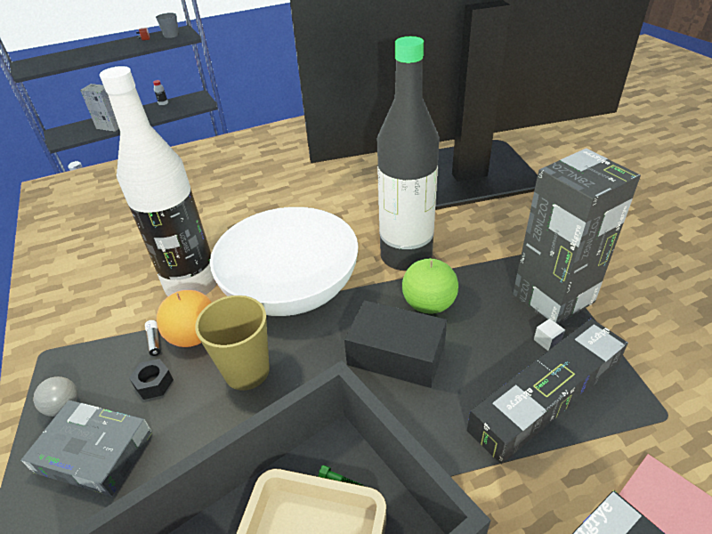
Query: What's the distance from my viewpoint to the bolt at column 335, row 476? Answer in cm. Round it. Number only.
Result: 50
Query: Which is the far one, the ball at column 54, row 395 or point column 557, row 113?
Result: point column 557, row 113
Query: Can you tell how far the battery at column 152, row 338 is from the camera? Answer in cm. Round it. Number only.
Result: 65
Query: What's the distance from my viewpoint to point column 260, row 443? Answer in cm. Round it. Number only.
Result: 50
